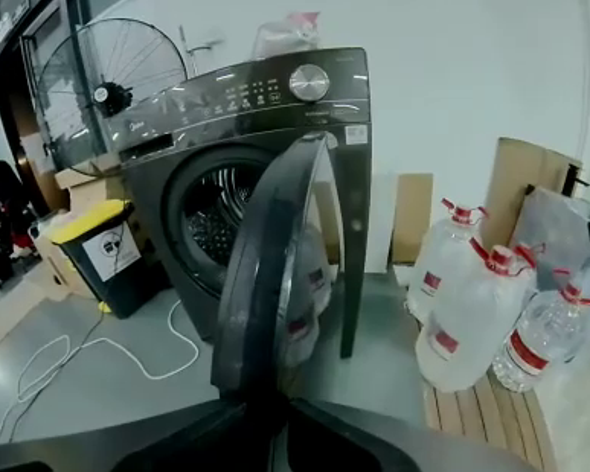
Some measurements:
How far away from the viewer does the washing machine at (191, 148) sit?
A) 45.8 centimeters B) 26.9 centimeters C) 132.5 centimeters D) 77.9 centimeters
A
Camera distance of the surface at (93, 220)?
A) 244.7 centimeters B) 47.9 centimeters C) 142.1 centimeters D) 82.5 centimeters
D
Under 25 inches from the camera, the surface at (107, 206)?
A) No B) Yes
A
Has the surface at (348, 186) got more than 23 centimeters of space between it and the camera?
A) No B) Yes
B
